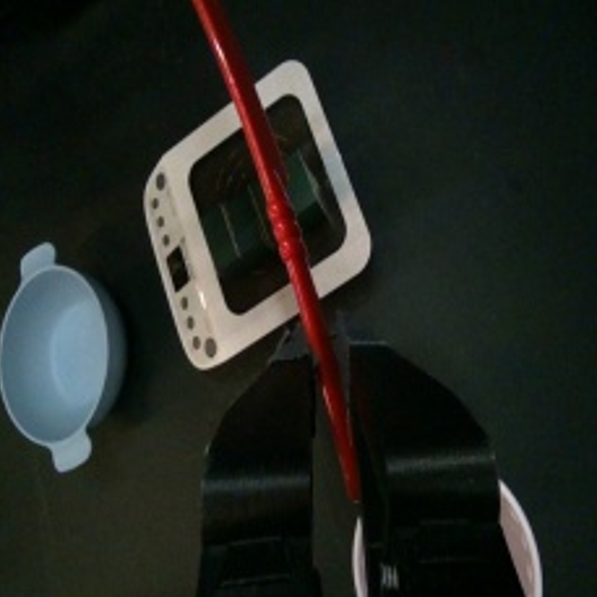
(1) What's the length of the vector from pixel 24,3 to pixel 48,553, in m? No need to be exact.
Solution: Approximately 0.46 m.
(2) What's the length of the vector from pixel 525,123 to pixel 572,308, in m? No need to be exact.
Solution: Approximately 0.12 m.
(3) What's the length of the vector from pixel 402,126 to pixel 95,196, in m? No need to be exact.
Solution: Approximately 0.32 m.
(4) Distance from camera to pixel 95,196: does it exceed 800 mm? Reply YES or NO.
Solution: NO
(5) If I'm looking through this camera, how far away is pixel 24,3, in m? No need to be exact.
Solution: Looks like 0.48 m.
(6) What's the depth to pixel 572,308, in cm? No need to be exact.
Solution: 31 cm or so.
